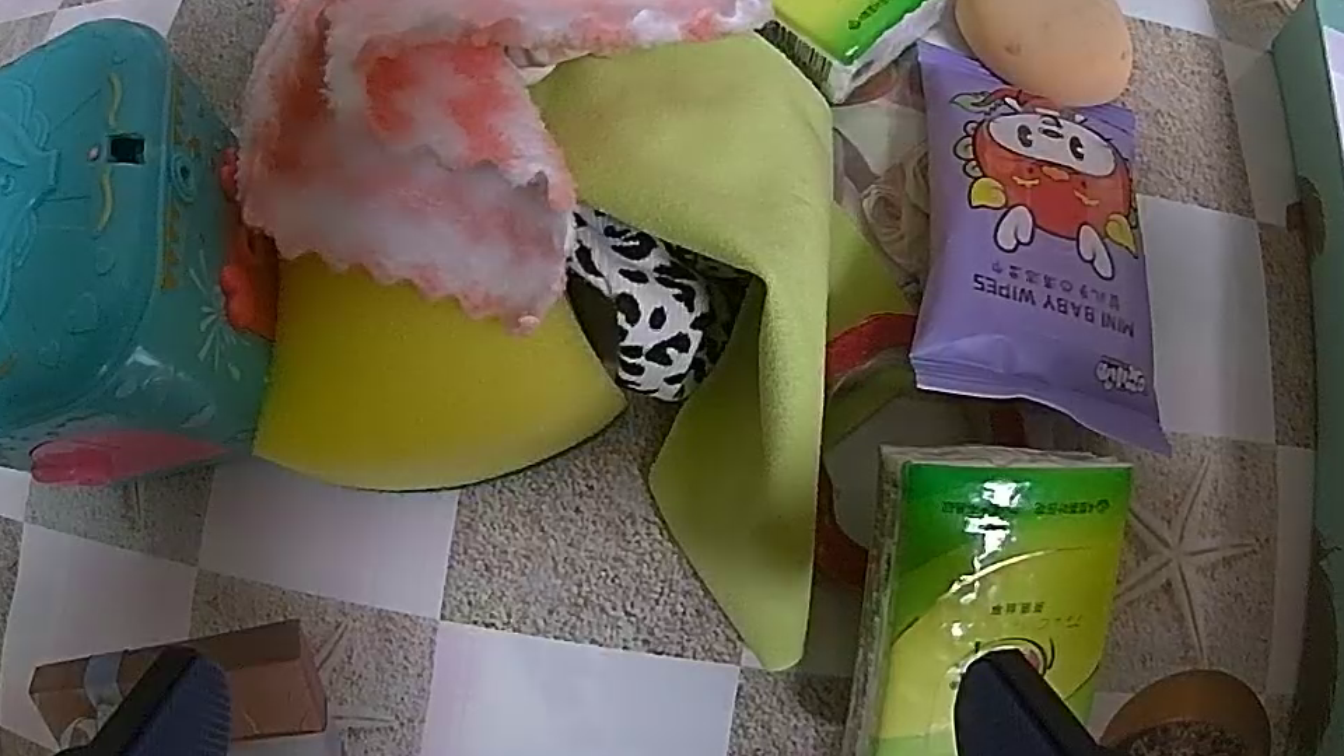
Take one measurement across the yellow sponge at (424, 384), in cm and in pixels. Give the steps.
Real size ≈ 7.4 cm
Opposite edges: (273, 368), (625, 406)
Size in the image = √((625 - 273)² + (406 - 368)²) = 354 px
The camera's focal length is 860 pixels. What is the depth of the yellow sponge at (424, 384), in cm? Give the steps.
Depth = focal length · real size / size in the image = 860 · 7.4 / 354 = 18.0 cm
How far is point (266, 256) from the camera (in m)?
0.174
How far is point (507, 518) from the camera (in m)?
0.189
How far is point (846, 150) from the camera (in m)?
0.197
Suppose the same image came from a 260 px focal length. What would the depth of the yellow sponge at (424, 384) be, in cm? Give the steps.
Depth = focal length · real size / size in the image = 260 · 7.4 / 354 = 5.4 cm
